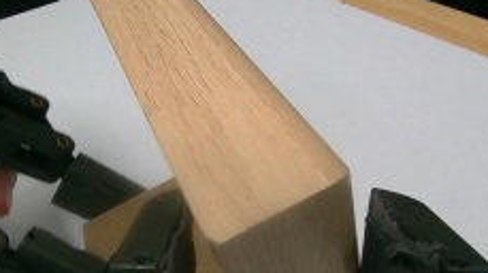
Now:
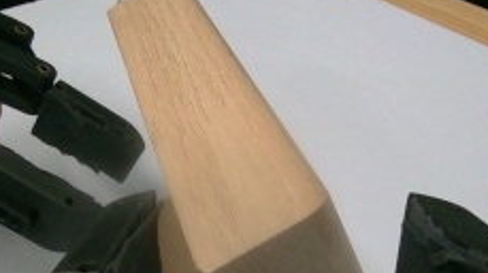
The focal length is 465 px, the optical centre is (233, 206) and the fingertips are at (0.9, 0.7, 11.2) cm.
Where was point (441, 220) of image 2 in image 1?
[396, 214]
